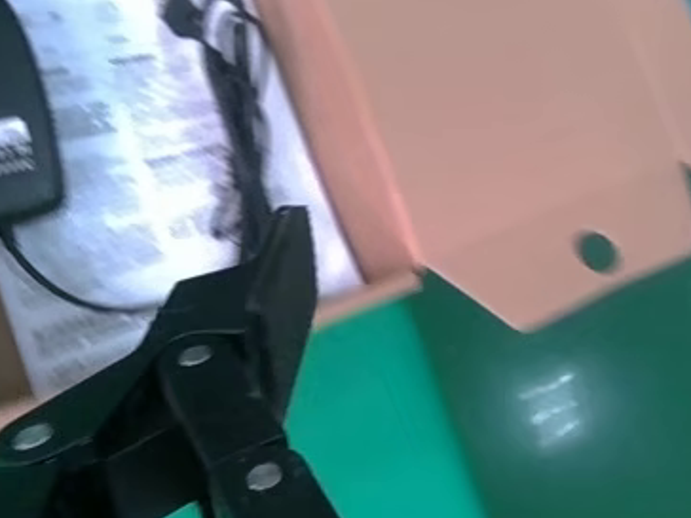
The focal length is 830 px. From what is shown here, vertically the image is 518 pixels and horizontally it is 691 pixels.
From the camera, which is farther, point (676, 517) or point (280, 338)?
point (676, 517)

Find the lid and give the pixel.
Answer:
(488, 61)

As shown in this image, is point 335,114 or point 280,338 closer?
point 280,338

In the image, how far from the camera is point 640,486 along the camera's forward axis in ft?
1.43

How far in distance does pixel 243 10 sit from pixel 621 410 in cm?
28.5

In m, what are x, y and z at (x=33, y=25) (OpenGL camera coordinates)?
(-0.127, 0.097, -0.354)

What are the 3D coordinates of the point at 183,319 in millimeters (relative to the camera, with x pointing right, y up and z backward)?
(-23, -8, -123)

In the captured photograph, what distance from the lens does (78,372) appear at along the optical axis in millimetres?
334

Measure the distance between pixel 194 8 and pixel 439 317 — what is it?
0.605 feet

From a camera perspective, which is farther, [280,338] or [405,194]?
[405,194]

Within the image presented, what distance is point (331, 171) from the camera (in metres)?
0.39

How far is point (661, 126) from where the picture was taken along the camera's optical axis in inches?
17.92

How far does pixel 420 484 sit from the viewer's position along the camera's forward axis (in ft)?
1.25

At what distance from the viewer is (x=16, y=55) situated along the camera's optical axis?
0.33 m

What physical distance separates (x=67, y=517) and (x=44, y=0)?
0.31m

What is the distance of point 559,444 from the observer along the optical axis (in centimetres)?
41.7

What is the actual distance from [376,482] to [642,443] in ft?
0.53

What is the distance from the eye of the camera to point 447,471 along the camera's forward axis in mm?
389
